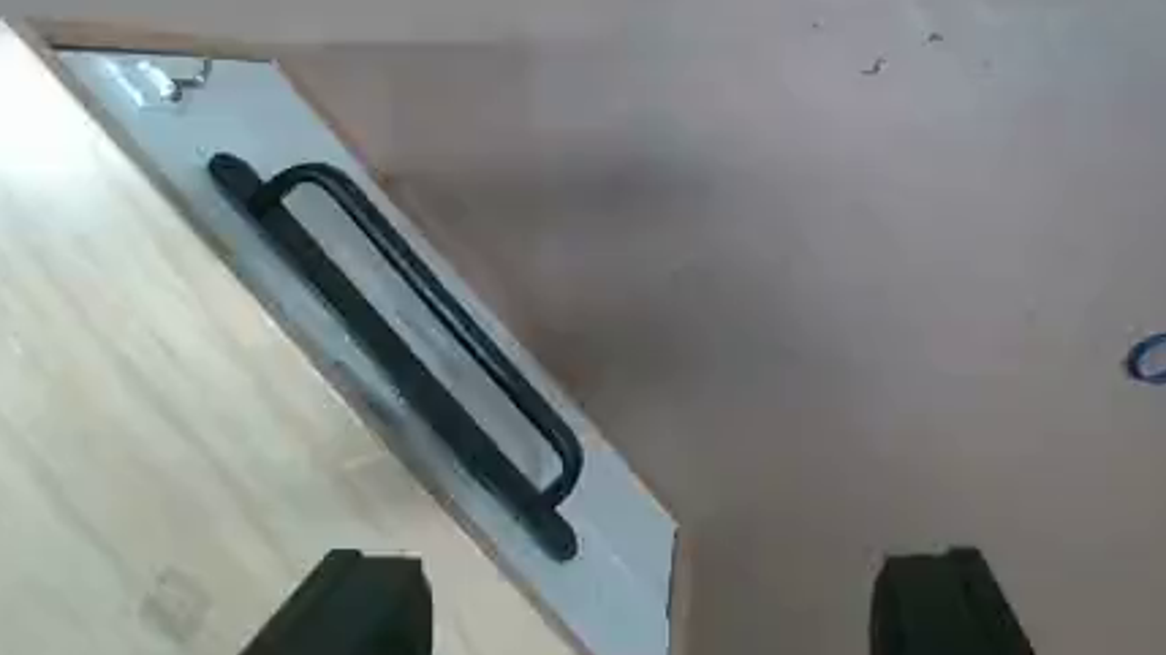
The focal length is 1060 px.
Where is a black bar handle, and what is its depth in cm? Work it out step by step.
Location: (259, 194)
Endpoints: (278, 174), (564, 501)
Apparent span = sqrt((564 - 278)^2 + (501 - 174)^2) = 434 px
Physical span ≈ 16.7 cm
Distance = focal length * physical span / apparent span = 1060 * 16.7 / 434 = 40.8 cm
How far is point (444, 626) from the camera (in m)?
0.36
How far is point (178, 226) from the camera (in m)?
0.35
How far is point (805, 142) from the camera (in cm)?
55.3
